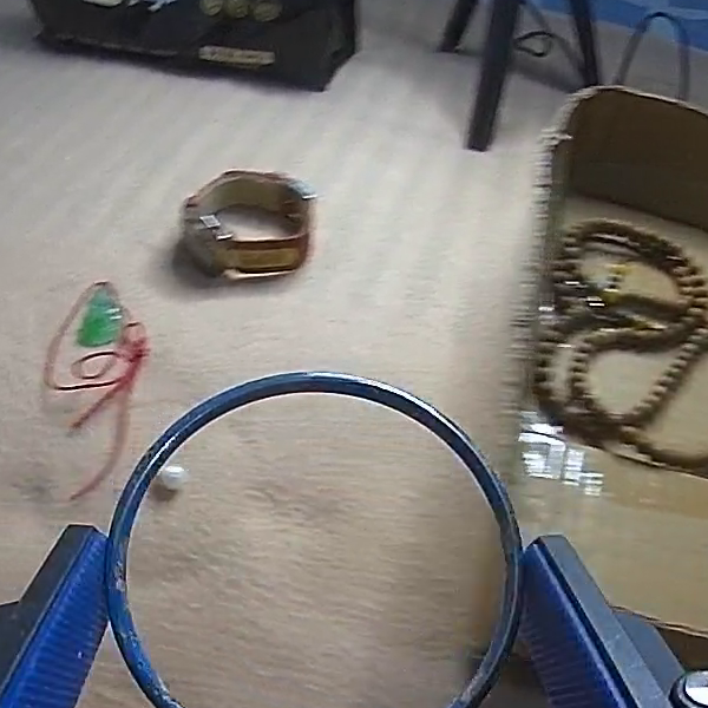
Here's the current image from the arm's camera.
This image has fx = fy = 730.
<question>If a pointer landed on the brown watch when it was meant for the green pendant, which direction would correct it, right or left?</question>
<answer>left</answer>
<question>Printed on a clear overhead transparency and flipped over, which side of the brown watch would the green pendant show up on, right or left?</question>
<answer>right</answer>
